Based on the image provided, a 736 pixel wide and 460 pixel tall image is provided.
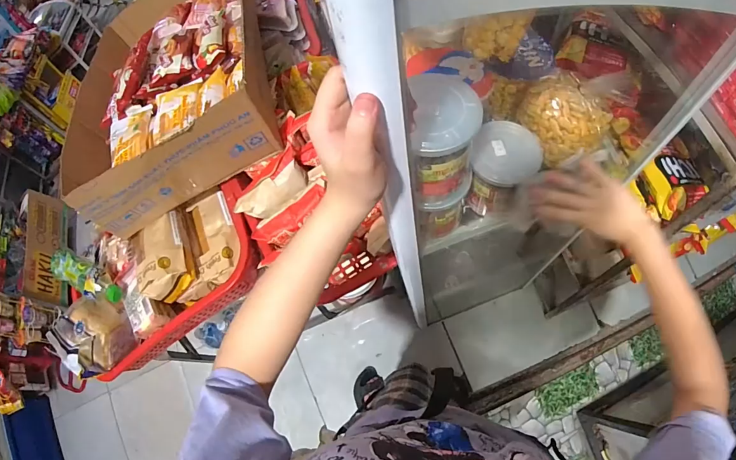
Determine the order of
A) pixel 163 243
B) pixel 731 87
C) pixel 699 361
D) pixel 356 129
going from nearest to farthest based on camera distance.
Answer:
1. pixel 356 129
2. pixel 699 361
3. pixel 731 87
4. pixel 163 243

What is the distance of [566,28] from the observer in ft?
1.847

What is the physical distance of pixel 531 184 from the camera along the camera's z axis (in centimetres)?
38.9

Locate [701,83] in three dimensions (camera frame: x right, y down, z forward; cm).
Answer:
(34.3, -18.2, 28.5)

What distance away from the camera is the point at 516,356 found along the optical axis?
1134mm

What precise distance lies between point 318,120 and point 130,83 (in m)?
0.632

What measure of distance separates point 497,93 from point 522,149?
0.126 meters

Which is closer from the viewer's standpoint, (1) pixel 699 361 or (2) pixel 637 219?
(1) pixel 699 361

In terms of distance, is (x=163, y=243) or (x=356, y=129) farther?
(x=163, y=243)

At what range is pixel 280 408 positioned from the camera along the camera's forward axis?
113.8cm

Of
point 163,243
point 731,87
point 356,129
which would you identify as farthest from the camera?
point 163,243

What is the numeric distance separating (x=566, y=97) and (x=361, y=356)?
1054 mm

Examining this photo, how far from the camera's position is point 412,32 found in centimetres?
48.2

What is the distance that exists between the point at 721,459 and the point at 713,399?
0.227 feet

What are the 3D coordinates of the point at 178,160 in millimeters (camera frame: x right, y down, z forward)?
(-299, -115, 549)

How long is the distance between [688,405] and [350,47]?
37.6cm

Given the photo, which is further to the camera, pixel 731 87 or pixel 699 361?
pixel 731 87

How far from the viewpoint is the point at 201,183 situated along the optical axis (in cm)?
63.7

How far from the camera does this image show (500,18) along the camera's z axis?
370mm

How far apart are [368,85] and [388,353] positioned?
1116mm

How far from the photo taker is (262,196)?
24.89 inches

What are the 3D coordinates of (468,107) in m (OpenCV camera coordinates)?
(0.080, -0.105, 0.309)

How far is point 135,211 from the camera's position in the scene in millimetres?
601
